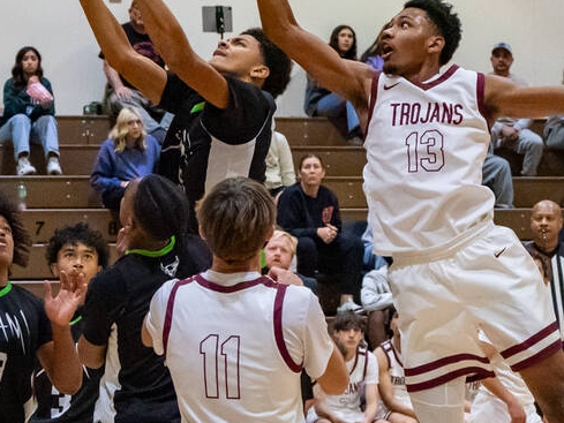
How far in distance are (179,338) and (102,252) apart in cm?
140

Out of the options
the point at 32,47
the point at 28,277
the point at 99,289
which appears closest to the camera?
the point at 99,289

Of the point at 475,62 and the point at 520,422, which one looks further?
the point at 475,62

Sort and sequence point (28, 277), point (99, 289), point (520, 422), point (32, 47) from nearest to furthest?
point (99, 289) → point (520, 422) → point (28, 277) → point (32, 47)

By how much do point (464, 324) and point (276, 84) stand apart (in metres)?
1.10

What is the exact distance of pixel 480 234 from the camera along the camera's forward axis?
4.97 m

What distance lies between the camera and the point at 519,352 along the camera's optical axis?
4.93m

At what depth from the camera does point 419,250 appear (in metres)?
4.98

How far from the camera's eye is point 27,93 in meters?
14.3

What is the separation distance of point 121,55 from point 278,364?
1183 millimetres

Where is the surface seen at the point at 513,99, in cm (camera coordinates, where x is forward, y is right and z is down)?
(505, 74, -36)

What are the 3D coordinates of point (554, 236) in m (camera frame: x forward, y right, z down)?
(9.17, 1.59, 0.15)

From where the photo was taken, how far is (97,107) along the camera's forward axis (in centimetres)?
1575

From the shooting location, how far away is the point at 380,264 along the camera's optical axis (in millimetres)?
12969

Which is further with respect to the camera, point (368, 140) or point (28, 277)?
point (28, 277)

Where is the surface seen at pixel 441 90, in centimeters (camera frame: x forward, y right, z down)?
(505, 51, -39)

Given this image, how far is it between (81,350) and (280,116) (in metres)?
11.5

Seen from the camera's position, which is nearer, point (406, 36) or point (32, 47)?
point (406, 36)

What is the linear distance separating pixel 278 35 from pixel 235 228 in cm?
107

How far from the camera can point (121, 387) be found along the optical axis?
4.89 metres

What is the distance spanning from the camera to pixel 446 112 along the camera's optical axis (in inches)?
197

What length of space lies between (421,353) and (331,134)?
10.7 m

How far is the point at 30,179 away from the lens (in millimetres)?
13810
